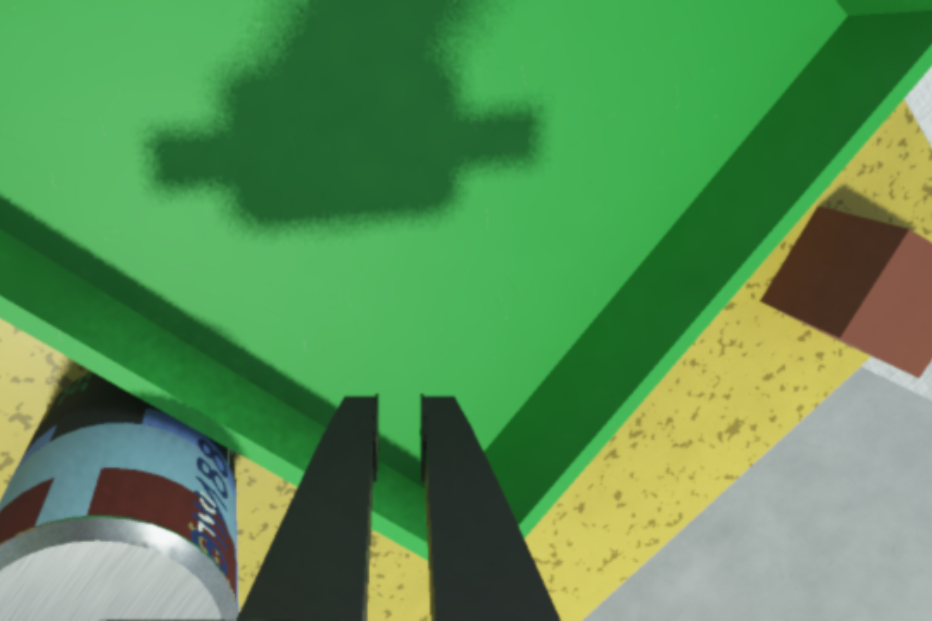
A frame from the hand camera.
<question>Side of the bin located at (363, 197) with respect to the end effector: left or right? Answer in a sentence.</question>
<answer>The bin lies to the gripper's left.</answer>
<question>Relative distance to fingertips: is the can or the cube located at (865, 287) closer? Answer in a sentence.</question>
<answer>Between the can and the cube located at (865, 287), the end effector is closest to the can.</answer>
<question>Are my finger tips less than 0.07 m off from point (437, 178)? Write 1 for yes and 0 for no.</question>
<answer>0</answer>
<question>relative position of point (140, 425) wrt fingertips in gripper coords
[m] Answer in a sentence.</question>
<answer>The TCP reaches point (140, 425) after a tool-frame translation of 0.081 m left, 0.058 m down and 0.072 m forward.</answer>
